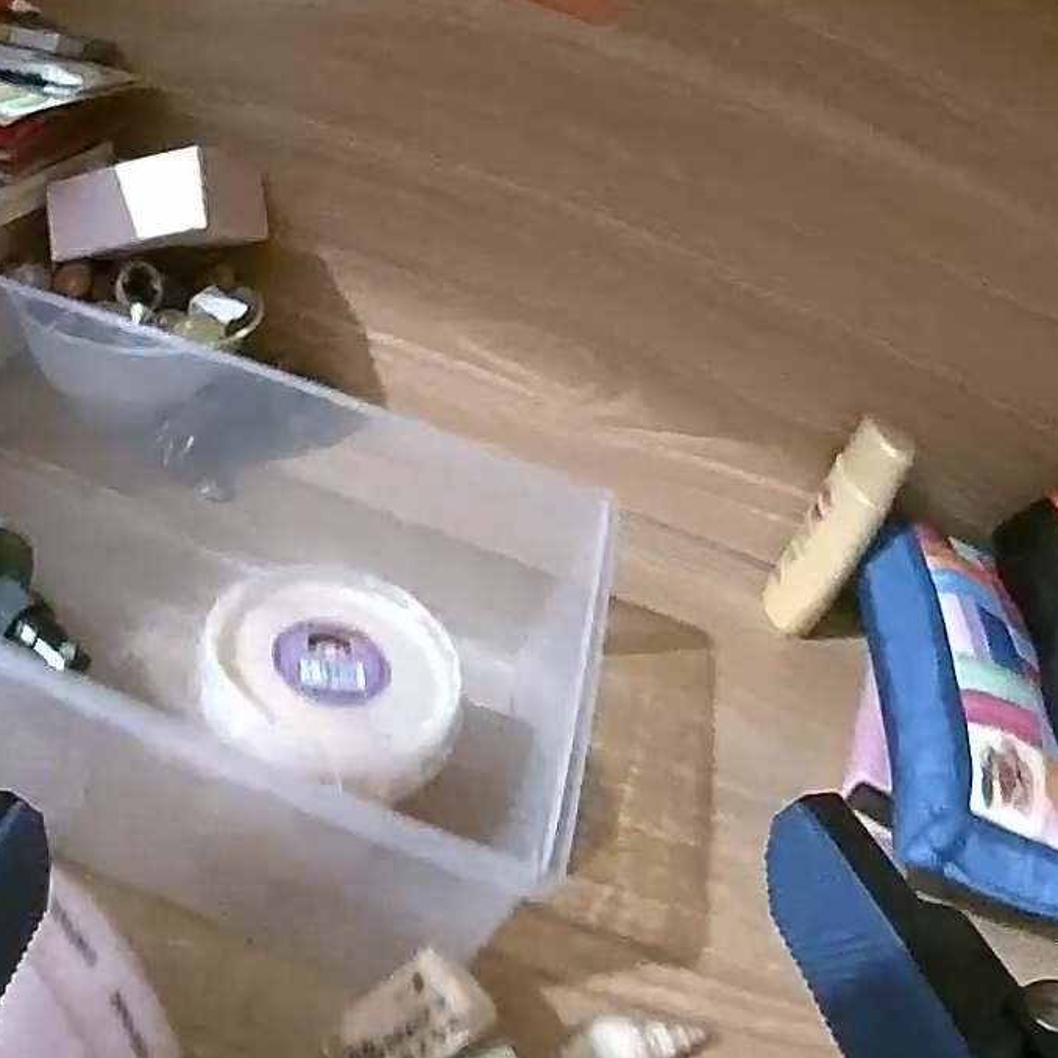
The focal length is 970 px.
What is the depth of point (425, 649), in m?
0.238
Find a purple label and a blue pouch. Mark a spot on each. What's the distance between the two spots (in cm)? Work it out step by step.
Purple label: pixel (330, 676), depth ≈ 22.3 cm
Blue pouch: pixel (990, 746), depth ≈ 27.1 cm
Gap across the image ≈ 21.3 cm
Depth gap = 27.1 − 22.3 = 4.8 cm
Straight-line distance = √(gap across the image² + depth gap²) = √(21.3² + 4.8²) = 21.8 cm
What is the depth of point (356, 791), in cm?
20.5
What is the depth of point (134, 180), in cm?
33.8
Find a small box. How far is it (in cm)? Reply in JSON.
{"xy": [412, 1027], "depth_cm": 19.7}
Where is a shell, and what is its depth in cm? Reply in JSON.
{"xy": [639, 1046], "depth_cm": 21.7}
